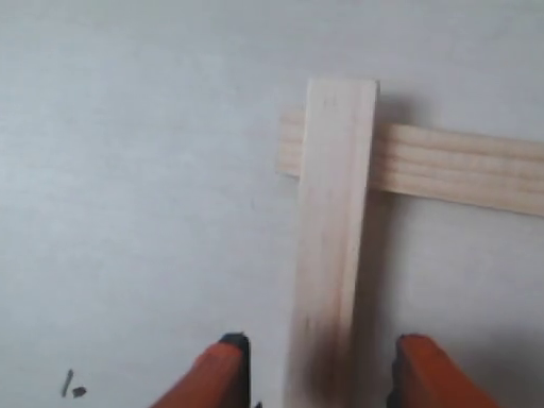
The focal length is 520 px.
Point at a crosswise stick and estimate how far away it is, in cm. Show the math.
Position in the image: (340, 106)
Edge pixels: (295, 280), (353, 286)
Size in the image = √((353 − 295)² + (286 − 280)²) = 58 px
Real size ≈ 1.5 cm
Distance from the camera = focal length × real size ÷ size in the image = 520 × 1.5 ÷ 58 = 13.4 cm
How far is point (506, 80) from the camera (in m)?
0.14
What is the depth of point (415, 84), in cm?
13.9
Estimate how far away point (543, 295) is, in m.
0.13
